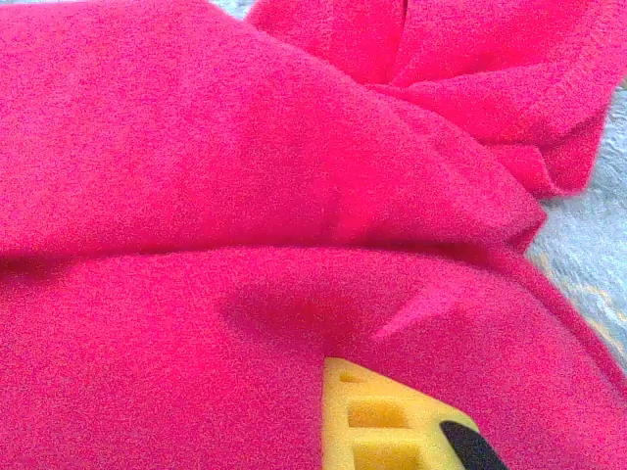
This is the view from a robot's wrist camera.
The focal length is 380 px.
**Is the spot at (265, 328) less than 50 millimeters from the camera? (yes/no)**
No.

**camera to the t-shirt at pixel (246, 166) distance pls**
77 millimeters.

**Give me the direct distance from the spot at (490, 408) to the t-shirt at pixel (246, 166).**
77 millimeters.

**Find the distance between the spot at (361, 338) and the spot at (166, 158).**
54 millimeters.

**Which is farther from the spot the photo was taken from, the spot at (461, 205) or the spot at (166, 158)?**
The spot at (461, 205).

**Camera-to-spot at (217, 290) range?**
68 millimeters.

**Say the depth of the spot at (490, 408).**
88 millimeters.

